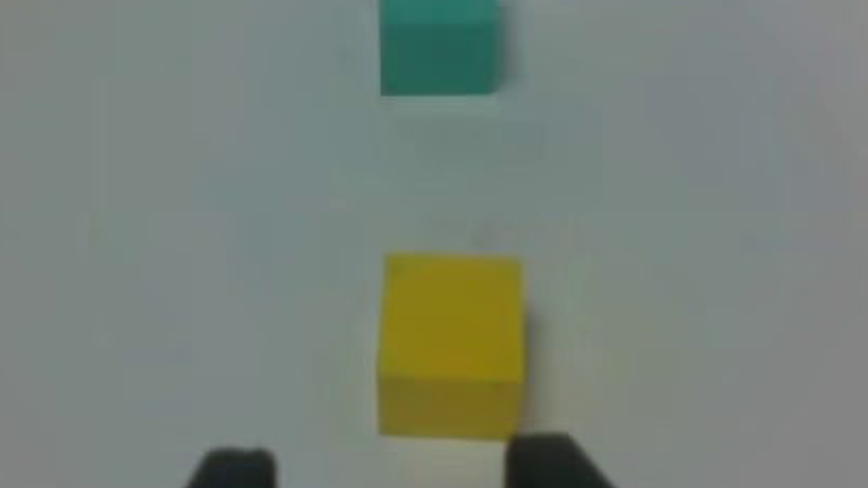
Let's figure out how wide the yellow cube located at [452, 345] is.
0.038 m.
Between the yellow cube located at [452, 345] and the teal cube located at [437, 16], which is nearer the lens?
The yellow cube.
